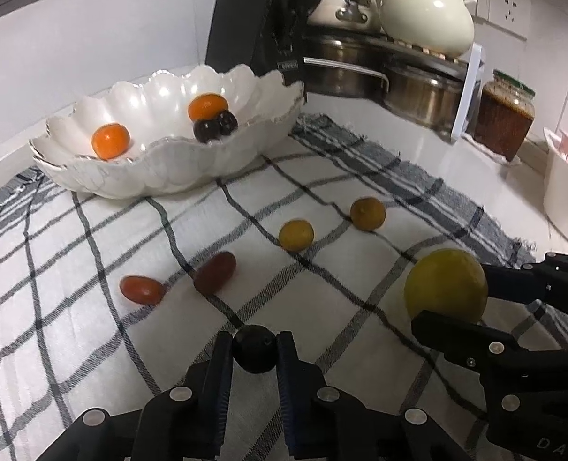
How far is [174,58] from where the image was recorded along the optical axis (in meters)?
0.407

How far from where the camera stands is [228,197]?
235 millimetres

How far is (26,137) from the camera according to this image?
268mm

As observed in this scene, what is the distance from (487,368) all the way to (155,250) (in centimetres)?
20.4

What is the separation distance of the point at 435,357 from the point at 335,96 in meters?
0.465

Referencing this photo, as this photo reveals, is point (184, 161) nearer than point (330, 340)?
No

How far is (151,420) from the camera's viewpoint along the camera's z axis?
5.3 centimetres

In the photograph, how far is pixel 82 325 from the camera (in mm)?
139

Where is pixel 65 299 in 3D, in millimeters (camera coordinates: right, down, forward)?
(-148, 43, 151)

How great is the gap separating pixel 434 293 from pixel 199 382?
11.0cm

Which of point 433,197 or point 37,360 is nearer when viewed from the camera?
point 37,360

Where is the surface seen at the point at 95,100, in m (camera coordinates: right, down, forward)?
(-0.240, -0.183, 0.295)

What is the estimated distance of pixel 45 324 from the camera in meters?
0.134

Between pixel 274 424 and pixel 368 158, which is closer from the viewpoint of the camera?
pixel 274 424

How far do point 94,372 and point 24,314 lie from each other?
8.5 centimetres

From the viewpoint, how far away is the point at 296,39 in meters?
0.354

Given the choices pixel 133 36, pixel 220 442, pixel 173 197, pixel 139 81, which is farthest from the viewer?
pixel 139 81

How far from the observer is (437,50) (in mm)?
326

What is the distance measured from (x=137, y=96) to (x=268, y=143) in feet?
0.790

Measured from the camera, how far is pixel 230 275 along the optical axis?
0.567ft

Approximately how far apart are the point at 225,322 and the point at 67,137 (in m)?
0.286

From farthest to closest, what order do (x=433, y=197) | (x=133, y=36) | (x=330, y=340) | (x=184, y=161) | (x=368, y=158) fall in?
(x=133, y=36), (x=368, y=158), (x=433, y=197), (x=184, y=161), (x=330, y=340)

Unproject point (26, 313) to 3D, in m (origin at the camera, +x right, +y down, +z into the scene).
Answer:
(-0.183, 0.053, 0.137)
